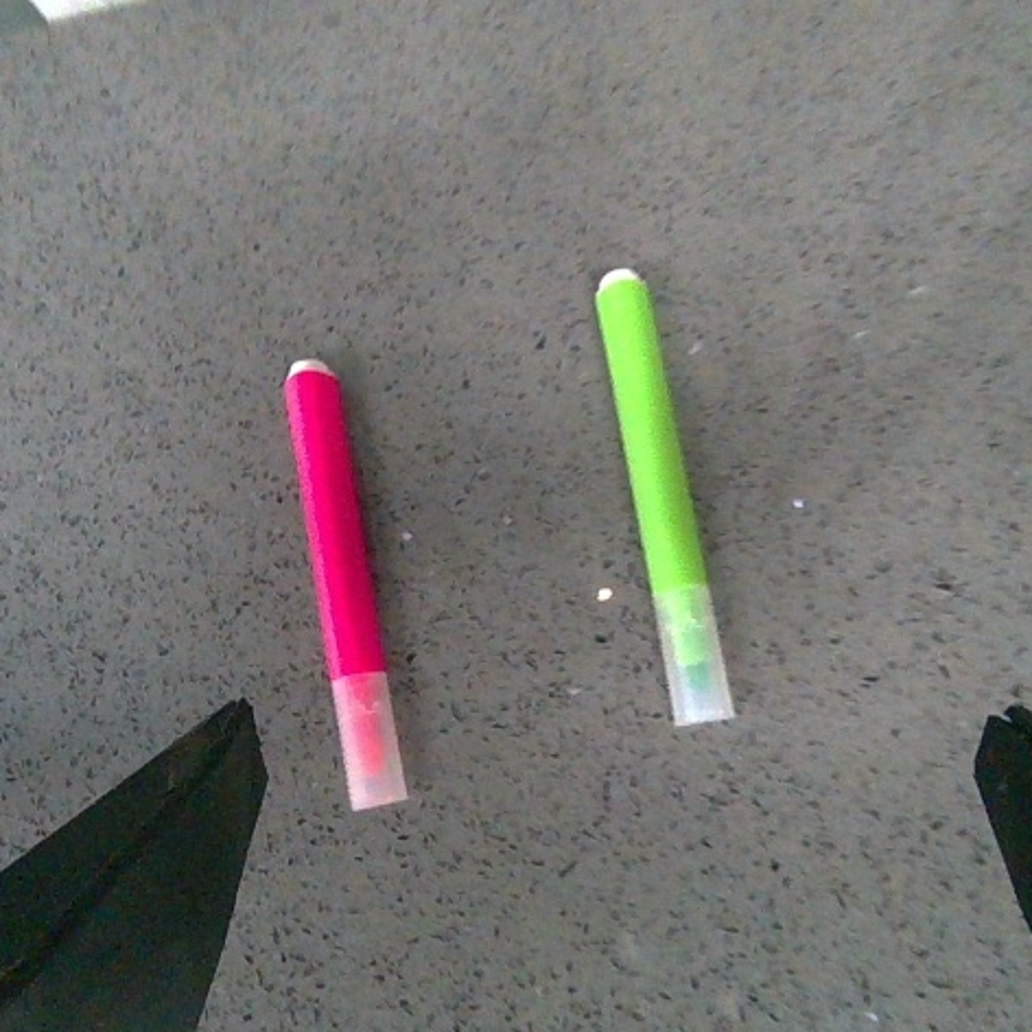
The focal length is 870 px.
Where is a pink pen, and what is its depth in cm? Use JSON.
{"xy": [346, 595], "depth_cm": 24.1}
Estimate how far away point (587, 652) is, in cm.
24.0
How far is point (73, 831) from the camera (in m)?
0.076
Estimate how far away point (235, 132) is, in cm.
30.4
